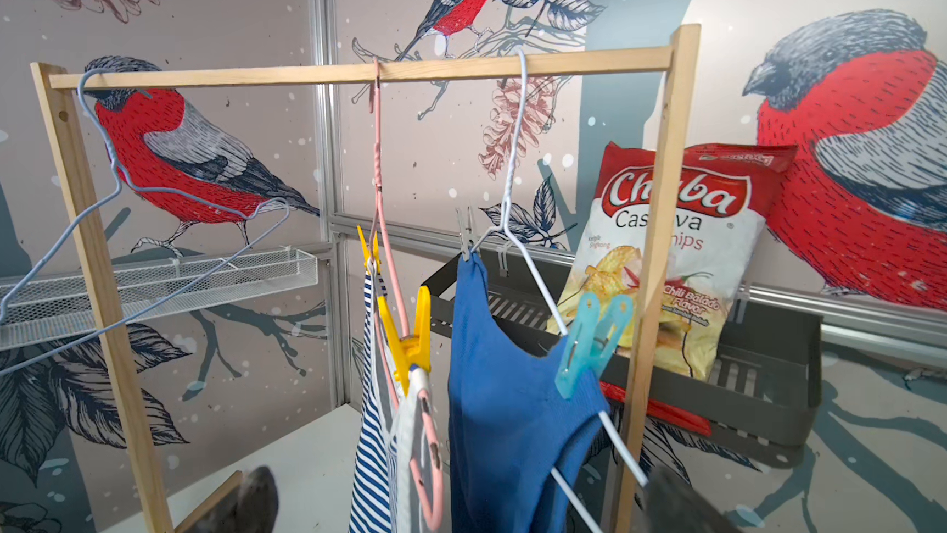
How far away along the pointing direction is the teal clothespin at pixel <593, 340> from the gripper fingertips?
7.9 centimetres
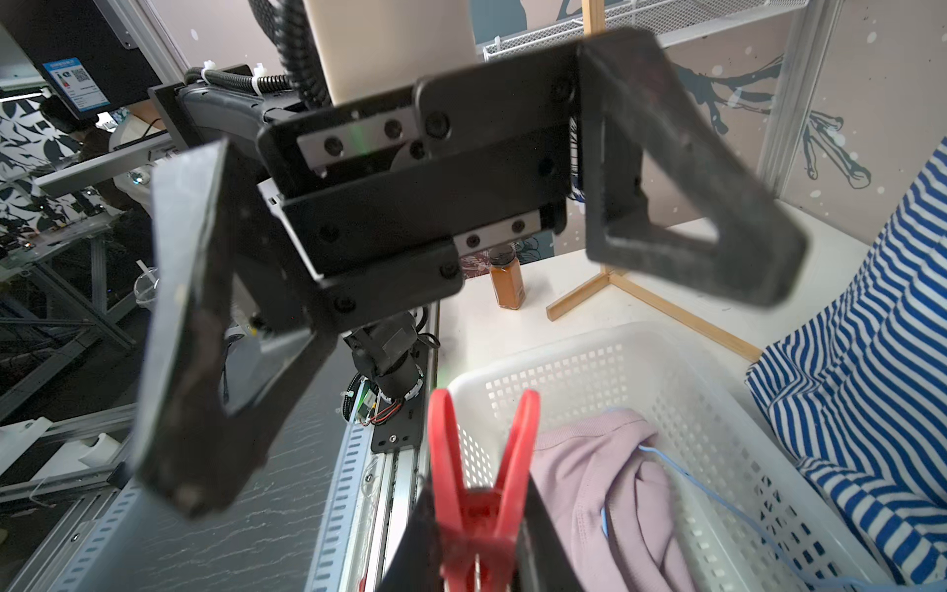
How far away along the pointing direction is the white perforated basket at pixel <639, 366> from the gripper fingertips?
25.9 centimetres
